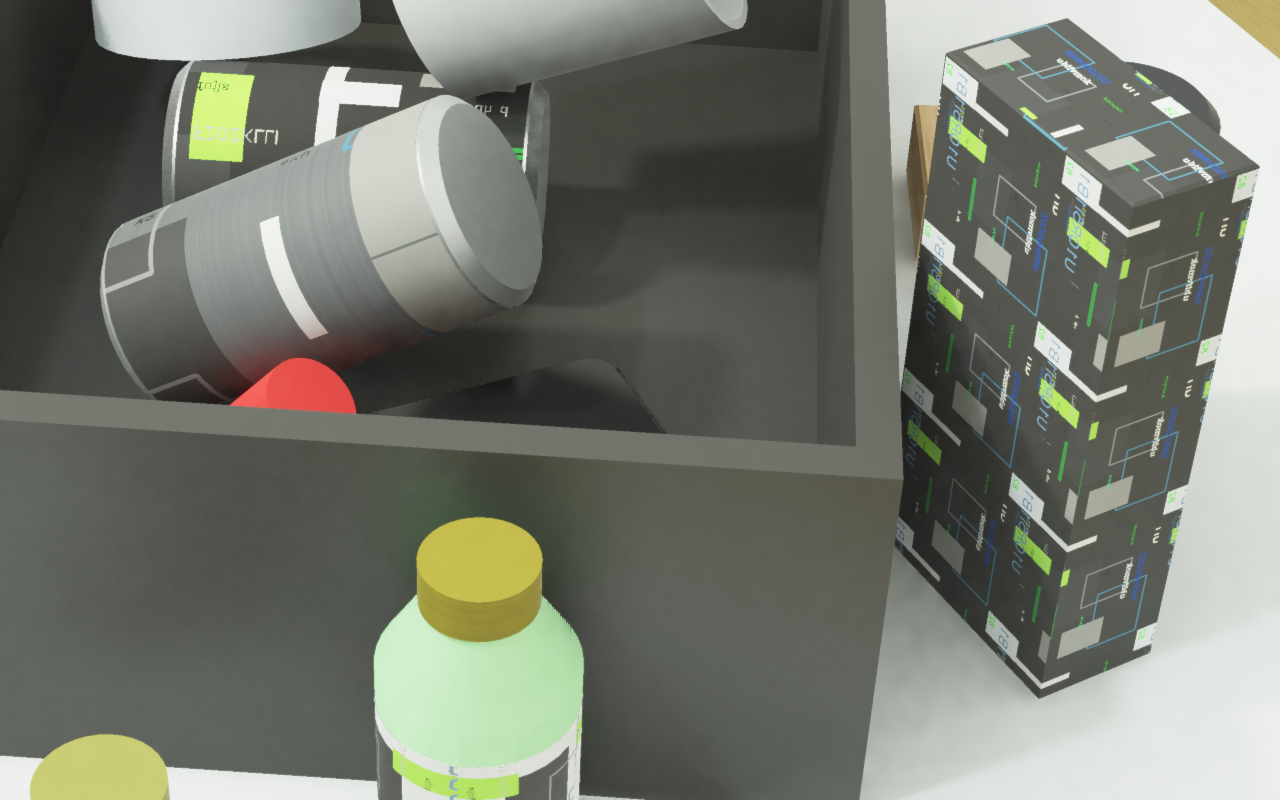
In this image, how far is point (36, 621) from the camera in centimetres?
69.8

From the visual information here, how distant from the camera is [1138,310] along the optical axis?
0.682 metres

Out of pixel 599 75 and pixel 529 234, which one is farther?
pixel 599 75

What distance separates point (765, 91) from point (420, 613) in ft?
1.344

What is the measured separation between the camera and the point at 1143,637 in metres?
0.774

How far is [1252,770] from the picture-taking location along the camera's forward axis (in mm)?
747

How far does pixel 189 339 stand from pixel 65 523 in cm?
13.1

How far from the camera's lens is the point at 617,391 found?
2.782 ft

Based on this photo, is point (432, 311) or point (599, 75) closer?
point (432, 311)

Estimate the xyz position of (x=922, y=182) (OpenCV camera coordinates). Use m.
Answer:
(0.097, -0.075, 0.917)

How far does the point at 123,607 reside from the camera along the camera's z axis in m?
0.693

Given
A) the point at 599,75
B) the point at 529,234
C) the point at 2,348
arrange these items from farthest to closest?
the point at 599,75 → the point at 2,348 → the point at 529,234

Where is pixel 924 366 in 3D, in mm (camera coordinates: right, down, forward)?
(81, -10, 765)

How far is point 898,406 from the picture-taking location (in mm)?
674

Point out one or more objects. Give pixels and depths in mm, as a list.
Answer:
- can (325, 256): 774 mm
- box (1062, 346): 701 mm

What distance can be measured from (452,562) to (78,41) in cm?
43.5

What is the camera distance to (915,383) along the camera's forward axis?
30.42 inches

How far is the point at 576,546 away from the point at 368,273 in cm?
13.9
